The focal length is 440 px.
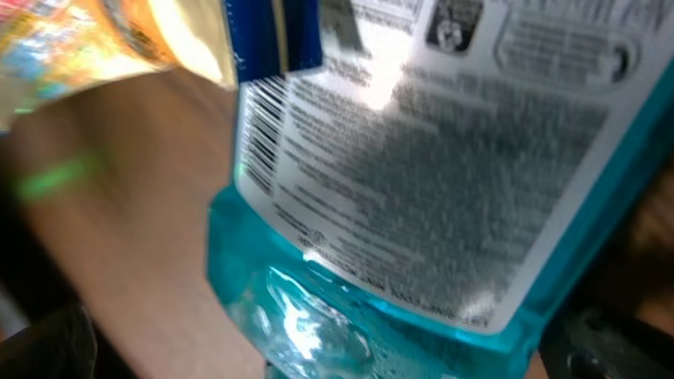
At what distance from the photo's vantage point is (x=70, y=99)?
17.2 cm

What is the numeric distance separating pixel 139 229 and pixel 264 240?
0.384 feet

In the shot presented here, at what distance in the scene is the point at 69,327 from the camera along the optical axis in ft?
0.265

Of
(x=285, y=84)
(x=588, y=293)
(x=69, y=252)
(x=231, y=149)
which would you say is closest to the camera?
(x=285, y=84)

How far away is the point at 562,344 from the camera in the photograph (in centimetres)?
8.6

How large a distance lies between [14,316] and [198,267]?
0.180m

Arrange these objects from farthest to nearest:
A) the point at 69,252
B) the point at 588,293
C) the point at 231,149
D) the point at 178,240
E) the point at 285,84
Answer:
the point at 69,252
the point at 178,240
the point at 231,149
the point at 588,293
the point at 285,84

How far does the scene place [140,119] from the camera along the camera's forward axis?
5.99 inches

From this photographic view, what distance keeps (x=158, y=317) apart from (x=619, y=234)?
0.194m

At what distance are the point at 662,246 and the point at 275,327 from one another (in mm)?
77

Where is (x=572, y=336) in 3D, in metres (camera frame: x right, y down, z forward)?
(0.042, 0.026, 0.082)

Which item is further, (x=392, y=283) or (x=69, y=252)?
(x=69, y=252)

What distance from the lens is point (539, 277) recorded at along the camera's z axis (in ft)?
0.233

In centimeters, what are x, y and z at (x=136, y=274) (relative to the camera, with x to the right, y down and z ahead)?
(-9.6, 4.1, 20.4)

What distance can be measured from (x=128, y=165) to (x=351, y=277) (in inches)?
4.90

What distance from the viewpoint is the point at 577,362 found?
0.084 meters

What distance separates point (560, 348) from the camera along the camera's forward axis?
0.087 meters

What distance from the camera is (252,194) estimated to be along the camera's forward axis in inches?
3.43

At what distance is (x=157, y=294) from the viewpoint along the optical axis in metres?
0.201

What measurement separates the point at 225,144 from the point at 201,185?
0.075ft

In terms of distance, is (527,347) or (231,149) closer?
(527,347)

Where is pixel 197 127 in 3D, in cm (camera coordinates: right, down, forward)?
(-4.6, -2.0, 13.9)
